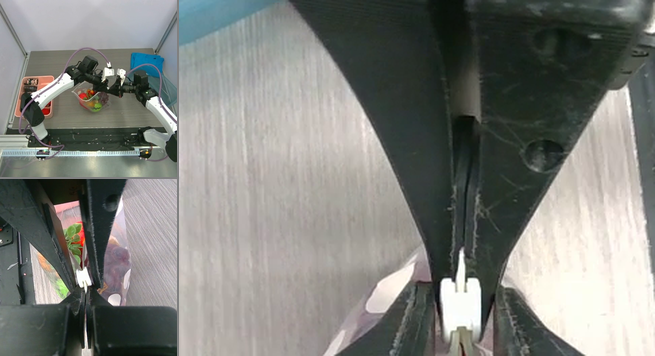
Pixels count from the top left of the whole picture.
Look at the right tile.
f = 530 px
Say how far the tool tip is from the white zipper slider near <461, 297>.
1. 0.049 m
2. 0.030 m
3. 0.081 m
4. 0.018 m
4
